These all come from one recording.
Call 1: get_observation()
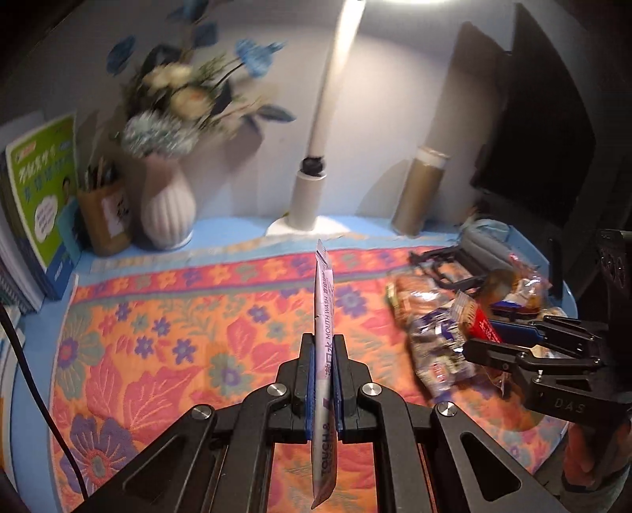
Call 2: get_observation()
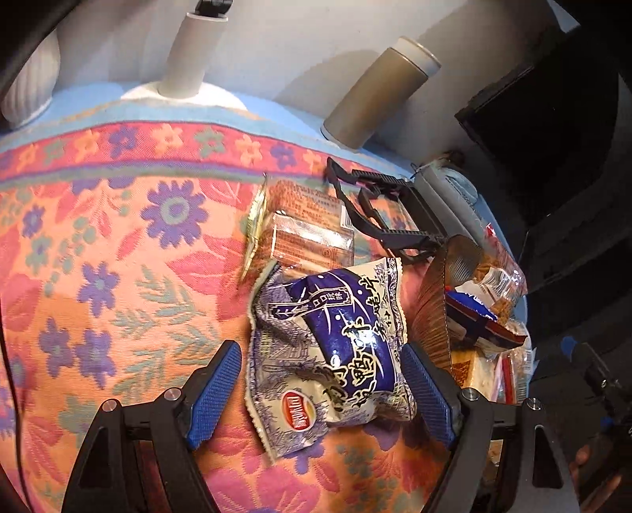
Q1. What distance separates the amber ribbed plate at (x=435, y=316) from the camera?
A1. About 147 millimetres.

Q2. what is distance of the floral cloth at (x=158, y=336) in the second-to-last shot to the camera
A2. About 228 millimetres.

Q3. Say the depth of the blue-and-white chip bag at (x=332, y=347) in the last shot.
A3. About 115 millimetres.

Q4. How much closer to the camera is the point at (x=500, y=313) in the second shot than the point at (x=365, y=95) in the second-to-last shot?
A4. 127 millimetres.

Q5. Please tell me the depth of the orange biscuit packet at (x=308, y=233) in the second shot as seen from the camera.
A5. About 158 millimetres.

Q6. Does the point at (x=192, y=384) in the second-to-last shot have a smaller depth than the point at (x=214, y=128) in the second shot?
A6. No.

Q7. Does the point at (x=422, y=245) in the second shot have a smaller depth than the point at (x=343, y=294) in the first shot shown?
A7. Yes.

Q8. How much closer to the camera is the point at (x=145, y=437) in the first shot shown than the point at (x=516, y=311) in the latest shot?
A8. 297 millimetres.

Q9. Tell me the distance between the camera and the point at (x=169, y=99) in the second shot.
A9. About 166 millimetres.

